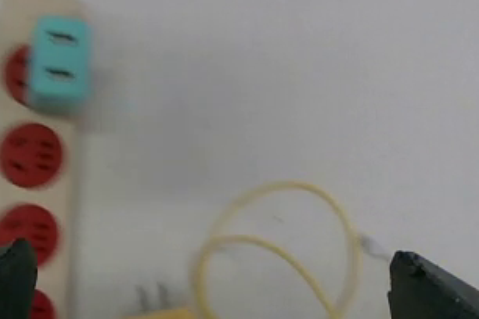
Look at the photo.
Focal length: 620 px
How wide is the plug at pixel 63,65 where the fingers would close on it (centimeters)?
Somewhere near 3.2 centimeters.
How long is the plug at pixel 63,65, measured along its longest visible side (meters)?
I'd guess 0.053 meters.
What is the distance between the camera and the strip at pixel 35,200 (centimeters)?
Maybe 33.7 centimeters.
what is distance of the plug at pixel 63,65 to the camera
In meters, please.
Maybe 0.316 meters.
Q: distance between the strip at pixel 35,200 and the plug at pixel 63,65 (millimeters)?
About 77 millimeters apart.
